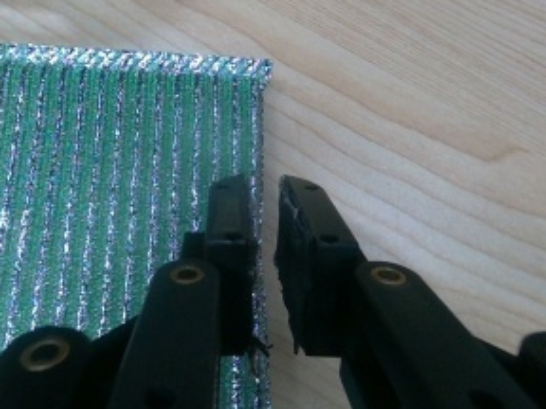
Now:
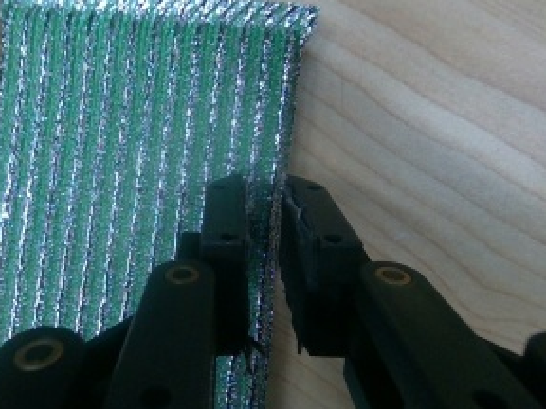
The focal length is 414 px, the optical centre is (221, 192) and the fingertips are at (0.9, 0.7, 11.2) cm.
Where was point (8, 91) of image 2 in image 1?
[4, 133]
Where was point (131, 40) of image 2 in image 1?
[120, 87]
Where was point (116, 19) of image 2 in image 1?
[105, 72]
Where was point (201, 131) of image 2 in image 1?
[187, 158]
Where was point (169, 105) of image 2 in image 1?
[157, 137]
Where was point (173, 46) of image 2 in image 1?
[157, 91]
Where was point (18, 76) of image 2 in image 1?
[14, 119]
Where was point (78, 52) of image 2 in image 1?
[72, 97]
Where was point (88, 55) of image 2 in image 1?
[81, 100]
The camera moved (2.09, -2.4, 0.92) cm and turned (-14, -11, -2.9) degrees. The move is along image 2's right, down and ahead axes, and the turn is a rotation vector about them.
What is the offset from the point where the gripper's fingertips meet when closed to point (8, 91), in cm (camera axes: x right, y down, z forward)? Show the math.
Match in image 1: (4, 133)
Lens distortion: small
Corrected for the turn = (4, 133) rotated by (14, 11, 2.9) degrees = (92, 24)
Parallax in x = 92 - 8 = 84 px
Pixels from centre = 92 - 221 = -129 px
Depth = (focal length × move right - pixels from centre × move ahead) / parallax = (414 × 2.09 - (-129) × 0.92) / 84 = (865.26 - (-118.68)) / 84 = 983.94 / 84 = 11.7 cm
Right of the camera = (x - centre x) × depth / focal length = (8 - 221) × 11.7 / 414 = -6.0 cm
Down from the camera = (y - centre y) × depth / focal length = (91 - 192) × 11.7 / 414 = -2.9 cm
Offset = (right, down, depth) - fingertips = (-6.0, -2.9, 11.7) - (0.9, 0.7, 11.2) = (-6.9, -3.6, 0.5) cm
Would the fingertips close on that exact spot? no
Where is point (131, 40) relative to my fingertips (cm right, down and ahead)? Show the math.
Match in image 1: (120, 87)
Lens distortion: small
Corrected for the turn = (120, 87) rotated by (14, 11, 2.9) degrees = (204, -29)
Parallax in x = 204 - 131 = 73 px
Pixels from centre = 204 - 221 = -17 px
Depth = (focal length × move right - pixels from centre × move ahead) / parallax = (414 × 2.09 - (-17) × 0.92) / 73 = (865.26 - (-15.64)) / 73 = 880.9 / 73 = 12.1 cm
Right of the camera = (x - centre x) × depth / focal length = (131 - 221) × 12.1 / 414 = -2.6 cm
Down from the camera = (y - centre y) × depth / focal length = (40 - 192) × 12.1 / 414 = -4.4 cm
Offset = (right, down, depth) - fingertips = (-2.6, -4.4, 12.1) - (0.9, 0.7, 11.2) = (-3.5, -5.1, 0.9) cm
Would the fingertips close on that exact spot? no
